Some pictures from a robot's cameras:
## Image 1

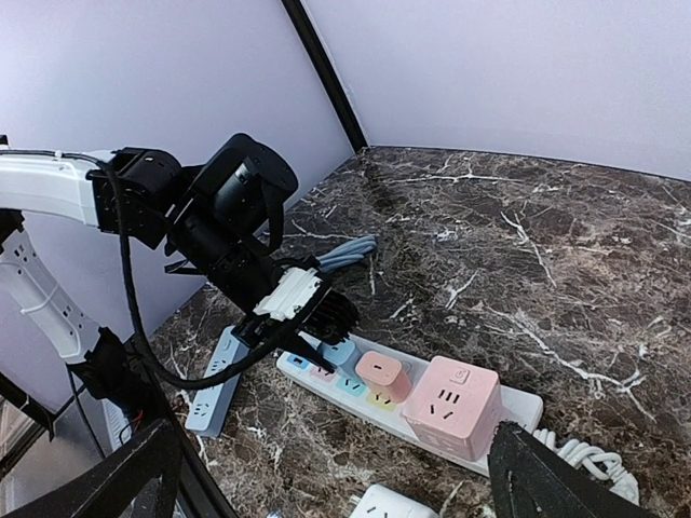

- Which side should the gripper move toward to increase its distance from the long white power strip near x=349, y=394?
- left
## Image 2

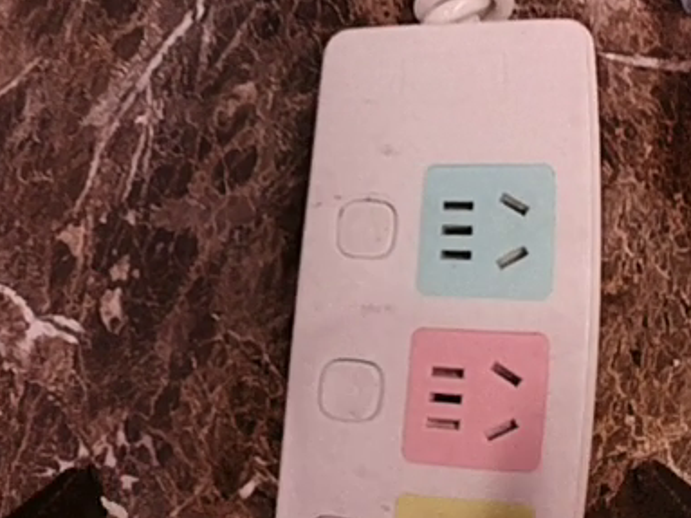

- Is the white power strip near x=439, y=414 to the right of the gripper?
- yes
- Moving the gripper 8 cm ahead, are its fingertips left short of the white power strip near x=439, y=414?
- no
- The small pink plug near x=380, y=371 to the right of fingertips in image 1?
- yes
